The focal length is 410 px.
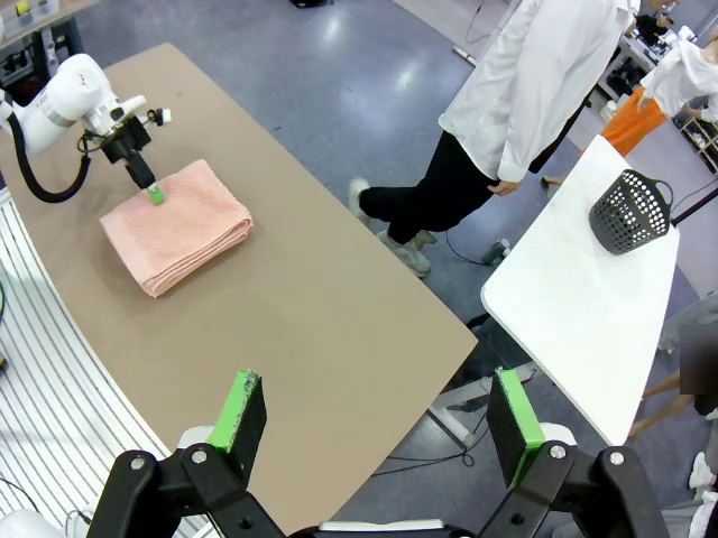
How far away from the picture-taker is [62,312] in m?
0.726

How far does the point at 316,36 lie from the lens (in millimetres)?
2550

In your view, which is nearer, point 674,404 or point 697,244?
point 674,404

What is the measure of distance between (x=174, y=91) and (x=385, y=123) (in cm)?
161.7

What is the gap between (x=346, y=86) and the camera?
2.370 meters

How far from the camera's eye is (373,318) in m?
0.794

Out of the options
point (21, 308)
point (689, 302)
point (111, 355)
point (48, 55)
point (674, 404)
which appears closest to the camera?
point (111, 355)

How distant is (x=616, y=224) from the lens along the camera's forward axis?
1.039 m

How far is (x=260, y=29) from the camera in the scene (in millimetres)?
2424

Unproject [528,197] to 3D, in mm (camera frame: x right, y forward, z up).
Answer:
(1099, 2458, 510)

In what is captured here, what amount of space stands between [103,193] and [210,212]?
0.883 ft

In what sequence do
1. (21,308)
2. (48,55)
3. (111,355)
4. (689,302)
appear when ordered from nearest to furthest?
(111,355), (21,308), (48,55), (689,302)

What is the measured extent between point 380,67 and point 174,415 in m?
2.627

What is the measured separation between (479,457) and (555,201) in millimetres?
1192

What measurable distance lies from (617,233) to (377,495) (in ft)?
4.330

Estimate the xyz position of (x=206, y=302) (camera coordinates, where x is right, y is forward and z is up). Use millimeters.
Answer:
(-284, 712, -48)

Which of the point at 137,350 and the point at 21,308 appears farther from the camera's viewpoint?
the point at 21,308

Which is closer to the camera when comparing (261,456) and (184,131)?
(261,456)

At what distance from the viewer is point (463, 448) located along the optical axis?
1677mm

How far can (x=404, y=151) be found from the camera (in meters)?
2.262

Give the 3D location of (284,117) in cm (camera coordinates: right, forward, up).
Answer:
(-42.4, 211.2, 88.4)

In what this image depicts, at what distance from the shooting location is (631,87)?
11.957ft

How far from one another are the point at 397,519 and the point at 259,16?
3.236m
